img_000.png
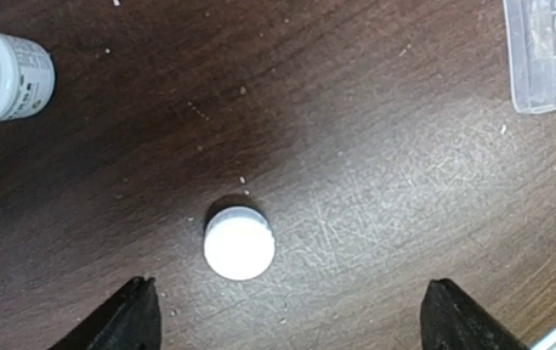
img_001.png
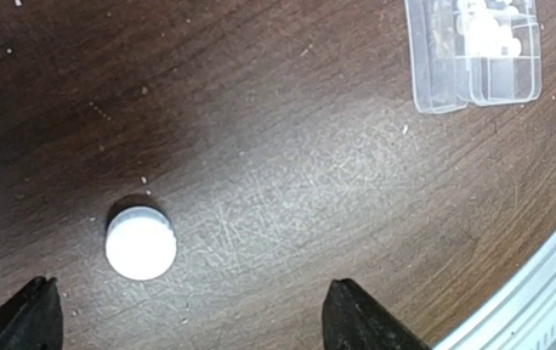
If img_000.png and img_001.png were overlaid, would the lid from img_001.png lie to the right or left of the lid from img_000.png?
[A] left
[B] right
A

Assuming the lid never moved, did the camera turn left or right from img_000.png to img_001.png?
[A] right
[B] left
A

